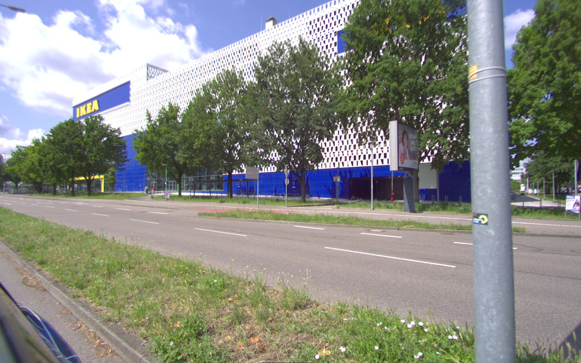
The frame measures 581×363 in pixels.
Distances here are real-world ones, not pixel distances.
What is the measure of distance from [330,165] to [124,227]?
1379 inches

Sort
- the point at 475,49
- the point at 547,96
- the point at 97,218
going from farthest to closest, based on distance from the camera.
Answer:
the point at 547,96
the point at 97,218
the point at 475,49

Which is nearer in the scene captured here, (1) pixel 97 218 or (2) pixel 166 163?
(1) pixel 97 218

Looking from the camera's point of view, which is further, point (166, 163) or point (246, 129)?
point (166, 163)

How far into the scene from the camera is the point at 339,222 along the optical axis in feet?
43.9

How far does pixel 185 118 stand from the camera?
132 feet

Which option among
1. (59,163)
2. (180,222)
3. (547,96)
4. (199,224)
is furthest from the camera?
(59,163)

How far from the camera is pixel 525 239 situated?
9.47 m

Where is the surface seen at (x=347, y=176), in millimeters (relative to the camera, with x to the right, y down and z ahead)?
(8732, -604, 43054)

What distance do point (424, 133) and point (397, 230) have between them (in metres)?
11.9

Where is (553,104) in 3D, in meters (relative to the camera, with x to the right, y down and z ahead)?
(16.26, -4.51, 18.36)

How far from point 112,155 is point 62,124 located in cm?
1532

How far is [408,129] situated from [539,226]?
28.5 ft

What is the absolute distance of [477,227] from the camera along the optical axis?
1134cm

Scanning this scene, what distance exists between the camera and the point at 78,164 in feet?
173

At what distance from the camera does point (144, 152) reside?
41.3 metres

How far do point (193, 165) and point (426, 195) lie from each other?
30056 mm

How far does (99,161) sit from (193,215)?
143 ft

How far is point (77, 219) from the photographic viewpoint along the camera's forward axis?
15475 millimetres

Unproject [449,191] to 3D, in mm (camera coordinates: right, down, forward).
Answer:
(19095, 1310, 35170)

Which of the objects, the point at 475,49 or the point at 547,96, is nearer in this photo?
the point at 475,49

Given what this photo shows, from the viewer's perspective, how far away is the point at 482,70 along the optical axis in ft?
5.50

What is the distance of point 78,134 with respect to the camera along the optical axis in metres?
54.9
